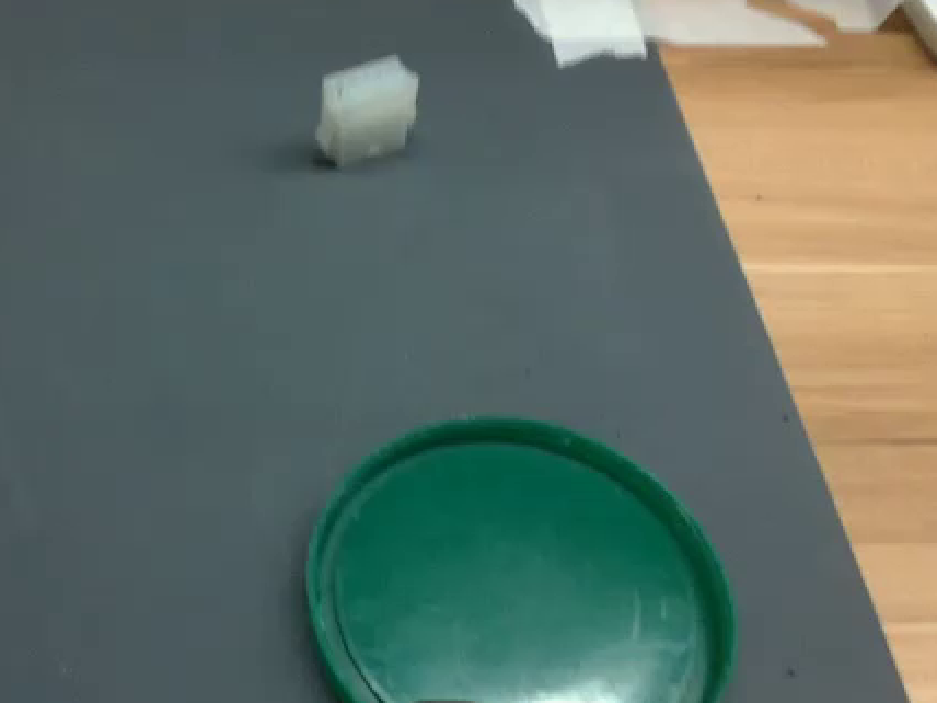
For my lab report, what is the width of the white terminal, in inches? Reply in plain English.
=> It's about 1.1 in across.
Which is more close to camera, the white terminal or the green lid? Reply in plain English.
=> The closer one is the green lid.
